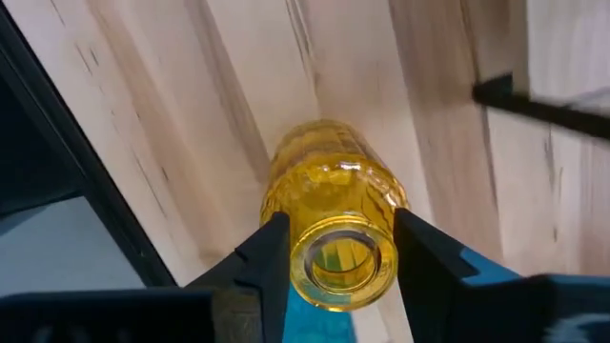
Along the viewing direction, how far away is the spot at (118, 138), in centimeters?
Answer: 17.7
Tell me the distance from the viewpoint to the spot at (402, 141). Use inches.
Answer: 7.3
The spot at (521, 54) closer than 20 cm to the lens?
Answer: Yes.
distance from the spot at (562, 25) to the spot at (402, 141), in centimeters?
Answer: 8.7
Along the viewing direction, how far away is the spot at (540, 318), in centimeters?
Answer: 4.1
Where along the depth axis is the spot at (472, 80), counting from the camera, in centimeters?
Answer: 17.3
